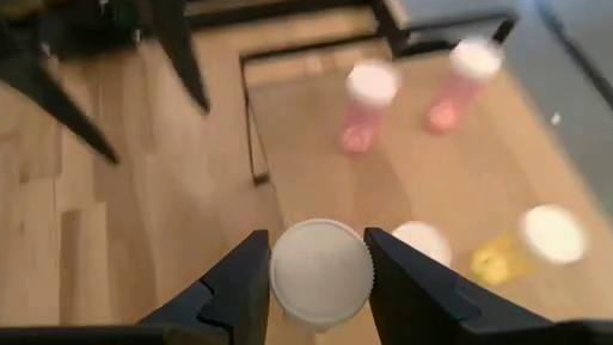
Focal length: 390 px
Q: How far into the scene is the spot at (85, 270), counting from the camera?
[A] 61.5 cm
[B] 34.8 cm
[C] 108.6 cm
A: [B]
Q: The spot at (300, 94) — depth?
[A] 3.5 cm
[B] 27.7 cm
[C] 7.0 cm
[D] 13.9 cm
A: [B]
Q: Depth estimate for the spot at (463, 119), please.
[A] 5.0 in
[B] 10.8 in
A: [B]
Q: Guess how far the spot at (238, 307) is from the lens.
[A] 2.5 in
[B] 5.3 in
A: [A]
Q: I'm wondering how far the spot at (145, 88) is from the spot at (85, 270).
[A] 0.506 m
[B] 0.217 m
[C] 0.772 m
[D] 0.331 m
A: [B]
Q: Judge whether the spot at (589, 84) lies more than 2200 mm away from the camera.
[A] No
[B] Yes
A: [A]
